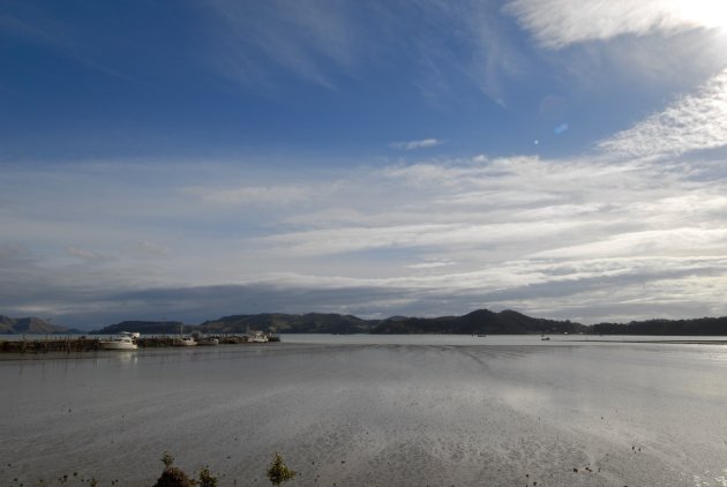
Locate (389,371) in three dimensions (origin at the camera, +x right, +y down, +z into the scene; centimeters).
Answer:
(270, 1328, 5991)

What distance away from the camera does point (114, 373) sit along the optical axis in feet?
180

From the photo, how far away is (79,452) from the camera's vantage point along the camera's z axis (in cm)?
2086

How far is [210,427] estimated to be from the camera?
86.7 feet

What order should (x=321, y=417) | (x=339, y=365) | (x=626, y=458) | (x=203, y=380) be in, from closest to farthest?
1. (x=626, y=458)
2. (x=321, y=417)
3. (x=203, y=380)
4. (x=339, y=365)

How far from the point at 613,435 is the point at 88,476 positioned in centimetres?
2084

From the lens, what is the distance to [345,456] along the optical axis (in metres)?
21.0

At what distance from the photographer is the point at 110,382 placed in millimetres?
45938

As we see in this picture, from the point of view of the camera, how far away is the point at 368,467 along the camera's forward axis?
63.7 ft

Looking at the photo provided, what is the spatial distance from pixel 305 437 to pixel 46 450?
9.65 meters

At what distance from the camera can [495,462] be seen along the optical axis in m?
20.3

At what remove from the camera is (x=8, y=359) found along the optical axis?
237 feet

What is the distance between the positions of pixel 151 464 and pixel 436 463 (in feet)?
31.9

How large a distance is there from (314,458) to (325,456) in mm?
553

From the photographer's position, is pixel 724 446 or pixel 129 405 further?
pixel 129 405

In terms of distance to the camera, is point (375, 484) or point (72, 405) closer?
point (375, 484)

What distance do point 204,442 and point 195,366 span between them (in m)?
46.1

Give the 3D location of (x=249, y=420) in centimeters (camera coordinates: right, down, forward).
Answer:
(-560, 872, 2833)

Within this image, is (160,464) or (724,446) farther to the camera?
(724,446)

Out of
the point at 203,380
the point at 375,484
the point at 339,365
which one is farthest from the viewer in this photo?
the point at 339,365

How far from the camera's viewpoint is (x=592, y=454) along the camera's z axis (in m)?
21.7

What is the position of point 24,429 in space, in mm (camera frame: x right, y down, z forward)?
(-14657, 8065, 24891)

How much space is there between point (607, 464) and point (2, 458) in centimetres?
2098
